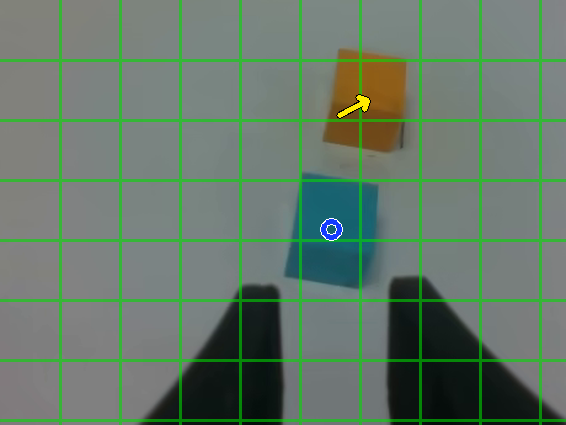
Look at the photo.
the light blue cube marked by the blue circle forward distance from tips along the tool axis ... 21.4cm
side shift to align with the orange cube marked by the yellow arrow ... Right by 4.1cm
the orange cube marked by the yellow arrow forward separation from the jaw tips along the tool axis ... 28.3cm
